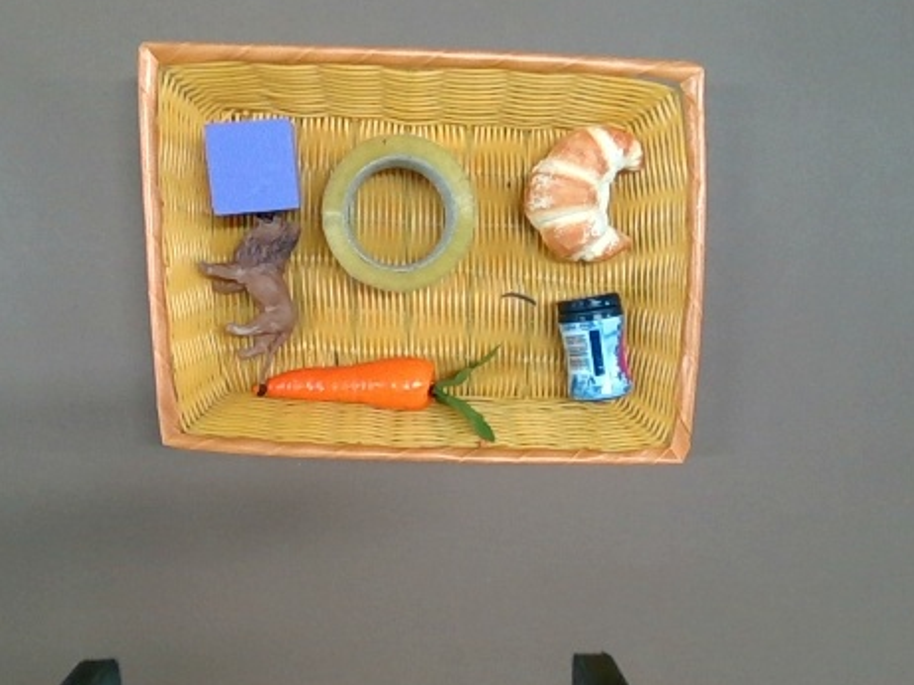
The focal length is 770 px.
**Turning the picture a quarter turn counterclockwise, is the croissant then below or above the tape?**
Above

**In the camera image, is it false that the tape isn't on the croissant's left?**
Yes

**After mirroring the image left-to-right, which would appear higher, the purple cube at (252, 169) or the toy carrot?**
The purple cube

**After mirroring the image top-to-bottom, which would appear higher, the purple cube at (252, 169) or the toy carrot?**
The toy carrot

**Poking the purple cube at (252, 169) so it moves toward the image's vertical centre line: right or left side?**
Left

